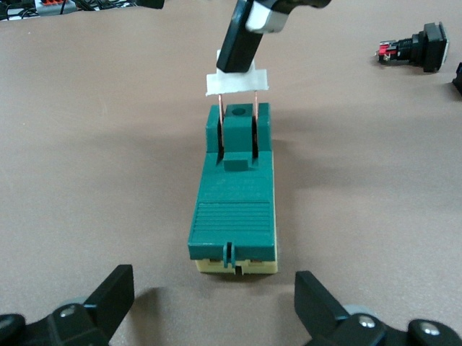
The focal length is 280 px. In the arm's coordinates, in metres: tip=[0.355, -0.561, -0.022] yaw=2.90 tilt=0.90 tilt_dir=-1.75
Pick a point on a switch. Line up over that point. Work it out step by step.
Switch: at (234, 209)
Spot straight below the gripper: (215, 281)
Gap right in the picture: about 0.015 m
Gap up in the picture: about 0.018 m
Picture right, in the arm's axes = (cos(yaw), sin(yaw)) = (cos(2.90), sin(2.90)) = (-0.971, 0.239)
Picture up, in the arm's axes = (-sin(yaw), cos(yaw)) = (-0.239, -0.971)
Move = gap right * picture right + gap up * picture up = 0.015 * (-0.971, 0.239) + 0.018 * (-0.239, -0.971) = (-0.019, -0.014) m
Target = tip + move = (0.355, -0.561) + (-0.019, -0.014) = (0.336, -0.575) m
Distance to move = sqrt((-0.019)^2 + (-0.014)^2) = 0.024 m
Lined up to begin with (within 0.02 m)? 0.024 >= 0.02, so no
